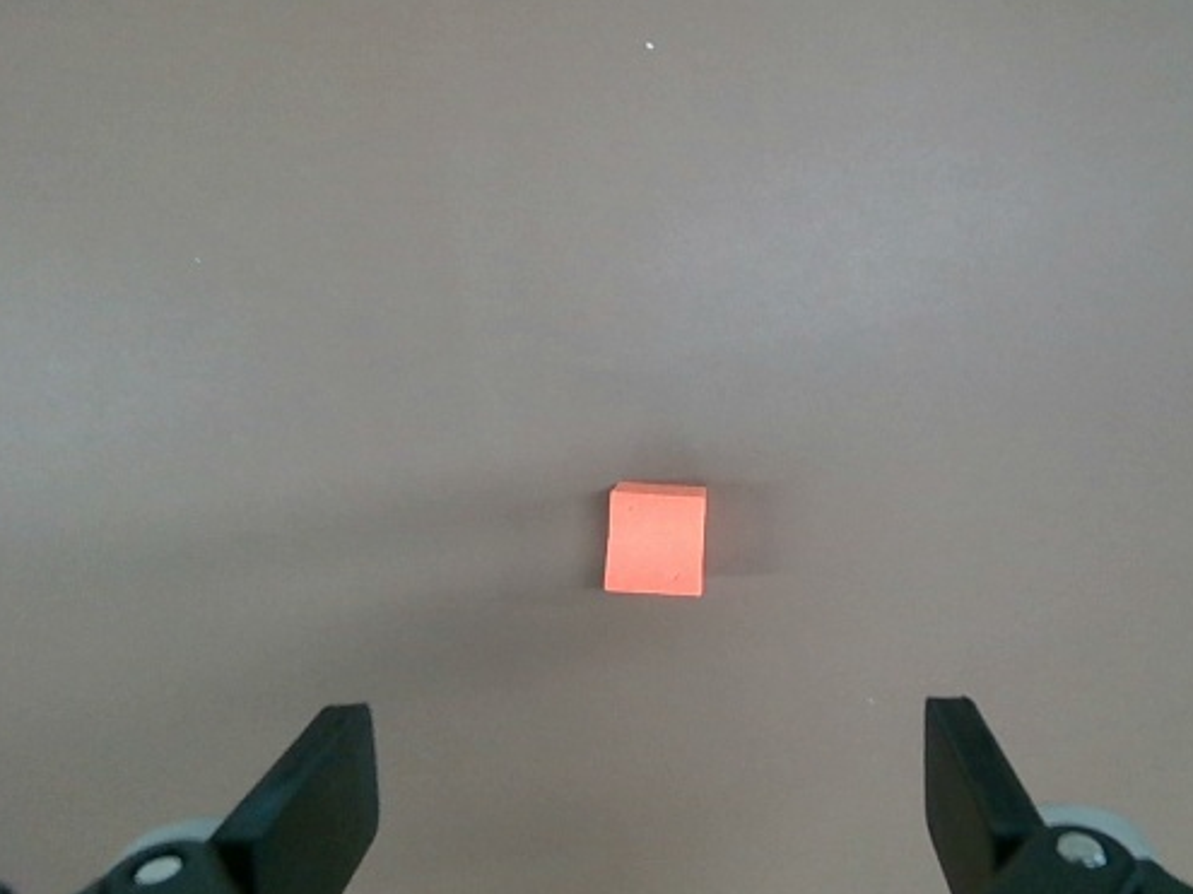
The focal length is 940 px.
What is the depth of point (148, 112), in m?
0.63
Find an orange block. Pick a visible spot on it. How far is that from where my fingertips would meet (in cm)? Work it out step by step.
Where the fingertips would meet: at (650, 716), depth ≈ 16.4 cm
Orange block: at (654, 555), depth ≈ 57.9 cm
Ahead = object depth - fingertip depth = 57.9 - 16.4 = 41.5 cm
Right of the fingertips ≈ -2.5 cm
Down from the fingertips ≈ 5.1 cm
Straight-line distance = sqrt(ahead^2 + right^2 + down^2) = sqrt(41.5^2 + (-2.5)^2 + 5.1^2) = 41.9 cm
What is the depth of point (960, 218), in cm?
62.9
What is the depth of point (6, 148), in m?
0.63
